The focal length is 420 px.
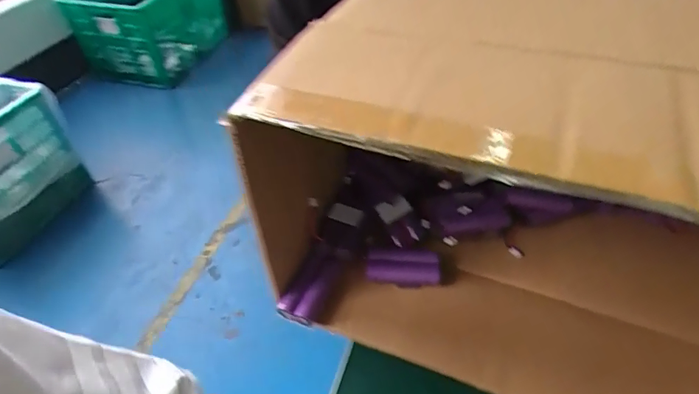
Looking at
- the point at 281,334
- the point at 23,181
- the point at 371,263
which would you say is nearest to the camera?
the point at 371,263

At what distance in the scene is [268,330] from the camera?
1163 millimetres

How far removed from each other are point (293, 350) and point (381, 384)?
846 millimetres

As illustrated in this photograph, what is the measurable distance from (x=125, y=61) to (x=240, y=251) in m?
1.301

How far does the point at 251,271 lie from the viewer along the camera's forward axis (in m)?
1.267

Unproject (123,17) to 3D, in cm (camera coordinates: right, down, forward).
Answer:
(-96.2, -76.5, 179.0)

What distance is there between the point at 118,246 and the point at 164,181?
28.1cm

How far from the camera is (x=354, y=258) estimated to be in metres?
0.393

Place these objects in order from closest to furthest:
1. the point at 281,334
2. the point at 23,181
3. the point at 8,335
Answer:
the point at 8,335
the point at 281,334
the point at 23,181

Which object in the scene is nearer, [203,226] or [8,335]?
[8,335]

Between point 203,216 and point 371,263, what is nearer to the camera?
point 371,263

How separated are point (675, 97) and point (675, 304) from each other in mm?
330

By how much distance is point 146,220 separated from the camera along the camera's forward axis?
1486 millimetres

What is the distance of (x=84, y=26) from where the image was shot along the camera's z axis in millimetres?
1837

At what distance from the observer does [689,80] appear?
21.4cm

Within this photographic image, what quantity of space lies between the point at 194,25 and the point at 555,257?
2.064 metres

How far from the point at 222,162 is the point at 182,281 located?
44.6cm

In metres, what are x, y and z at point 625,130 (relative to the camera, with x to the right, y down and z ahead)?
(0.127, -0.031, 0.194)

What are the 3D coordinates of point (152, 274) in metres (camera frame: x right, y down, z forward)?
(-0.616, 0.243, 1.314)

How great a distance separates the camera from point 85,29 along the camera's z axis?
1.850 m

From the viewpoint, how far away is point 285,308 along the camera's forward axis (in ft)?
1.203

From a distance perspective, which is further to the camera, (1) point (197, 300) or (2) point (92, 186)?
(2) point (92, 186)

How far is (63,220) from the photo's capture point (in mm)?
1451
